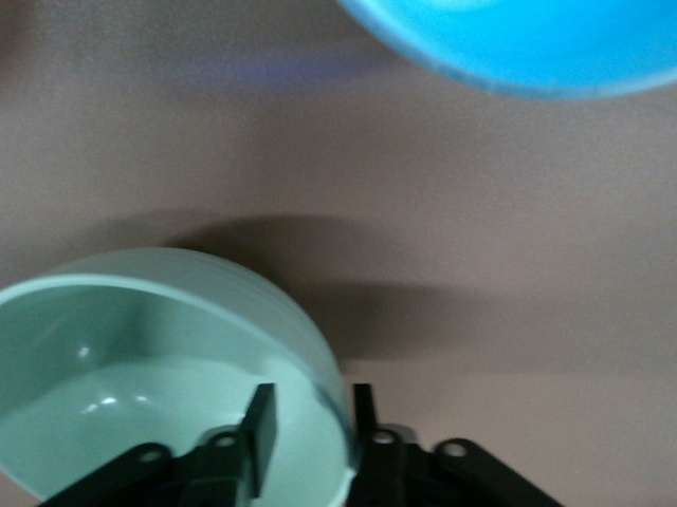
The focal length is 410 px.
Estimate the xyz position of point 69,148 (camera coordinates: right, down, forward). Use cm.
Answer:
(-10.0, -3.9, 14.9)

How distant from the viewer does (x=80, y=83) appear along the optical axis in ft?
0.449

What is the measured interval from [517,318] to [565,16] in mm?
108

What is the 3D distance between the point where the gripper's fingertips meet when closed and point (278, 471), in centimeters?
4.0

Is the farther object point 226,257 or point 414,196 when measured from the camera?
point 226,257

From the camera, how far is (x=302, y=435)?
17.8 cm

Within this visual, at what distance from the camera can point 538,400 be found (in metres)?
0.189

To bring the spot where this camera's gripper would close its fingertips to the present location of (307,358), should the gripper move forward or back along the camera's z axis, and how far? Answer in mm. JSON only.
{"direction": "back", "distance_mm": 41}

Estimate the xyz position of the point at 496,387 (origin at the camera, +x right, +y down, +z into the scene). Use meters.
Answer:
(0.071, 0.061, 0.187)

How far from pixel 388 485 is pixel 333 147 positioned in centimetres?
10.2

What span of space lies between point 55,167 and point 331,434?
14.5 cm

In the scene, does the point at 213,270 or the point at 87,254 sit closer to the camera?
the point at 213,270

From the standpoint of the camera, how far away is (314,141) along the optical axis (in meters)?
0.140

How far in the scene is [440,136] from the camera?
0.135m

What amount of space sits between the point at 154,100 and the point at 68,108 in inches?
1.28

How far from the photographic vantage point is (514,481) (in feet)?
0.314

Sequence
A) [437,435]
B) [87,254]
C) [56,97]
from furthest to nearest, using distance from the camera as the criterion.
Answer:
[437,435] → [87,254] → [56,97]

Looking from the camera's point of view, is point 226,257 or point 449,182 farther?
point 226,257

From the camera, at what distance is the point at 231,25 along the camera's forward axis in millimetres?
124

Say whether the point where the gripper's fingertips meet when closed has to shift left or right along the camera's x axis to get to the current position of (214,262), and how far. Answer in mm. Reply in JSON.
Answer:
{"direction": "left", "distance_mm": 32}

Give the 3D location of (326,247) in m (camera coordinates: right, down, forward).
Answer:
(-0.006, -0.003, 0.160)

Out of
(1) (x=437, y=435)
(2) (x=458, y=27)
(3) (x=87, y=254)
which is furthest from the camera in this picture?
(1) (x=437, y=435)

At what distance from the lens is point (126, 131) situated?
0.144 m

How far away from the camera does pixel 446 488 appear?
103 mm

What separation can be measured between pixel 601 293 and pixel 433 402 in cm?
8.9

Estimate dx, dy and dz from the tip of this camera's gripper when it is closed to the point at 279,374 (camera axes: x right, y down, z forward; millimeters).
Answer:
(-16, -7, 16)

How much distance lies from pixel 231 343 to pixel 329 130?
10.0 cm
